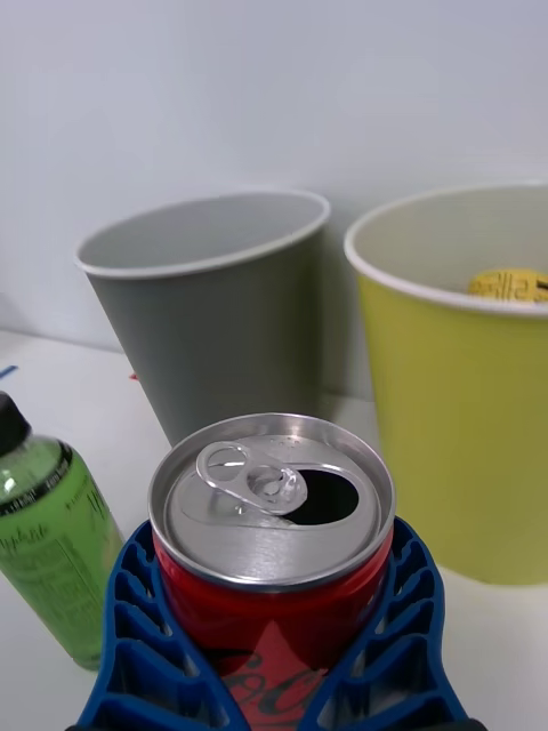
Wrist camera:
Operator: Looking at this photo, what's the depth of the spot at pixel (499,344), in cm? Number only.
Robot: 19.3
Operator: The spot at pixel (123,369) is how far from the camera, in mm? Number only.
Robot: 648
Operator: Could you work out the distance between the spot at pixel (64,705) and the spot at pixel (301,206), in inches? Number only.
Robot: 16.4
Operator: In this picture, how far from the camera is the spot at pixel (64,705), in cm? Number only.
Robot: 29.4
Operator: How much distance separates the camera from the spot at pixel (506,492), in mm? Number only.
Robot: 247
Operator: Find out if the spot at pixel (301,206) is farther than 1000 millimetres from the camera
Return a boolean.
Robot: False
